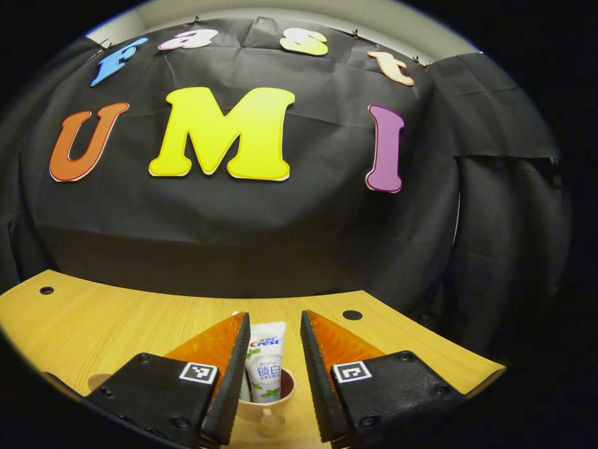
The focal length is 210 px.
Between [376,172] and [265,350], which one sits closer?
[265,350]

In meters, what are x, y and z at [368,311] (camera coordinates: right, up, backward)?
(0.191, -0.258, -0.474)

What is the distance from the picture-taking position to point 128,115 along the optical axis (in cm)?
32.0

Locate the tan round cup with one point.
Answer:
(288,385)

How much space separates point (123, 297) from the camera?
320 millimetres

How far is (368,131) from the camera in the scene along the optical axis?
0.54 metres

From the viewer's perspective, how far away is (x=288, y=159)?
486 mm

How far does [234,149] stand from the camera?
0.44 meters

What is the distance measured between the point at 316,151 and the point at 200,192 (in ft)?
1.04

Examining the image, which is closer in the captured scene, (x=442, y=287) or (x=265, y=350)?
(x=265, y=350)

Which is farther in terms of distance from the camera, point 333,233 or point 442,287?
point 442,287

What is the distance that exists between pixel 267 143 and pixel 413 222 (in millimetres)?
526

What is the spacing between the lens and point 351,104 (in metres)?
0.54

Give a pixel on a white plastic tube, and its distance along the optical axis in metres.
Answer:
[265,371], 0.096 metres

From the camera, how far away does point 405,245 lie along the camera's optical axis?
608 mm

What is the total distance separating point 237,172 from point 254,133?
0.12 m

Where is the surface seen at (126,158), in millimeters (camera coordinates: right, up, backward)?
(-414, 194, -338)

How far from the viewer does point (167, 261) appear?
396 mm

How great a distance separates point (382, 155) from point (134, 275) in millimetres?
777
